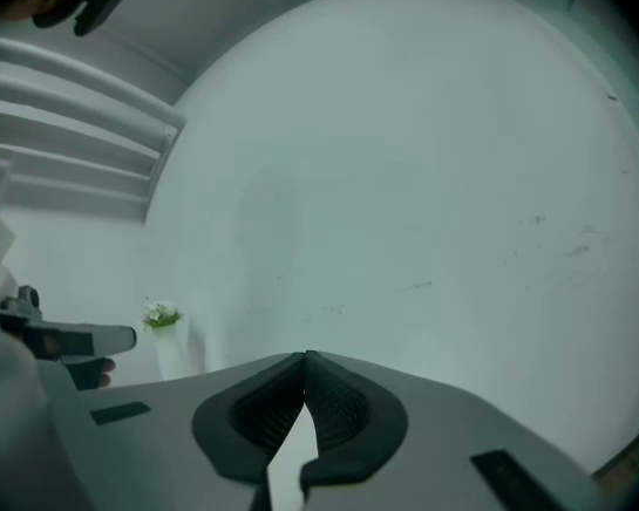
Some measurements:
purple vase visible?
No.
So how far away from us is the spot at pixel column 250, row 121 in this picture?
About 19.6 inches.
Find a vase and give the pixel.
column 164, row 333
